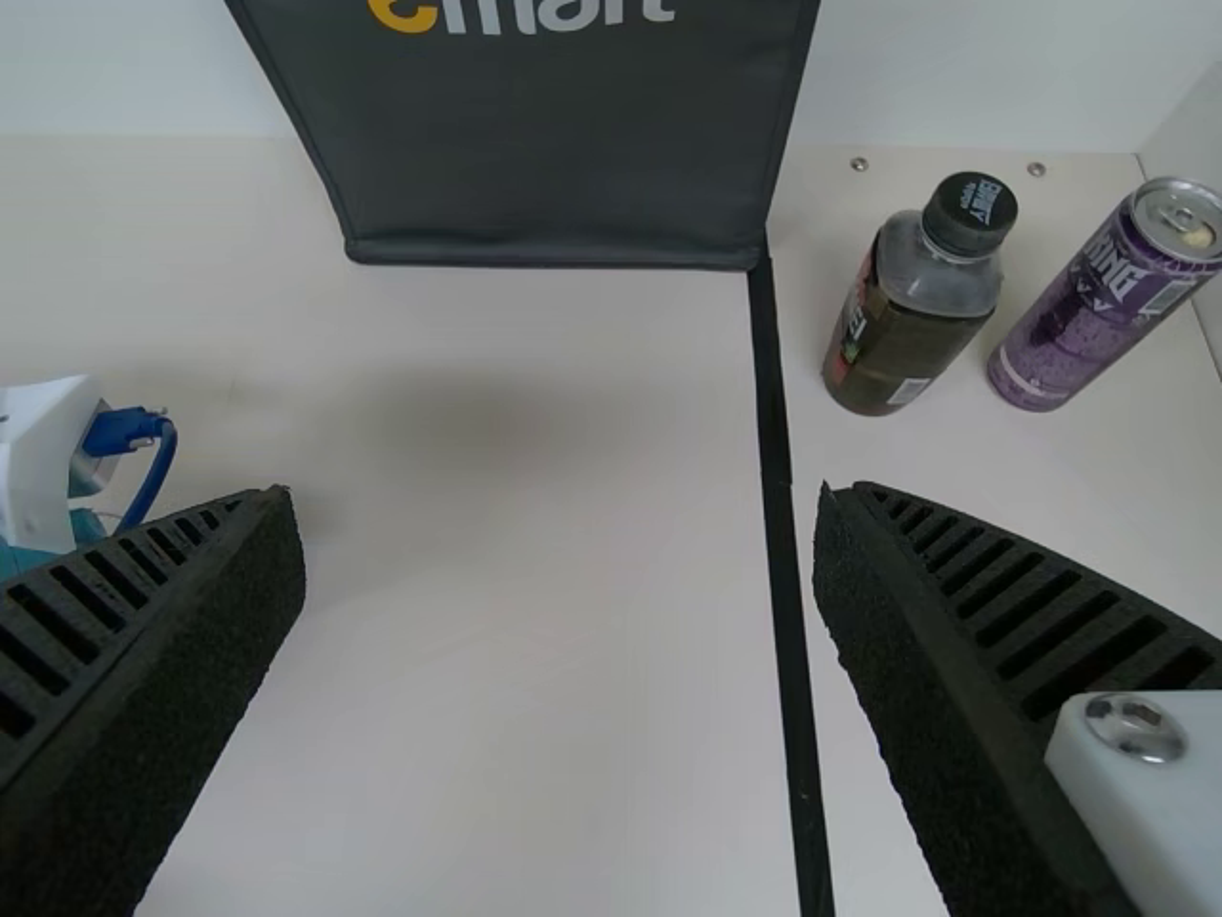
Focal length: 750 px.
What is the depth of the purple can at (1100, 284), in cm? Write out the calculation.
Physical span ≈ 5.7 cm
Edges: (1075, 256), (1145, 335)
Span in pixels = √((1145 - 1075)² + (335 - 256)²) = 106 px
Distance from the camera = focal length × physical span / span in pixels = 750 × 5.7 / 106 = 40.3 cm
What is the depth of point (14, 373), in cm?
49.8
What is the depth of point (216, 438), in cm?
48.0
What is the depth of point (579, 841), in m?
0.386
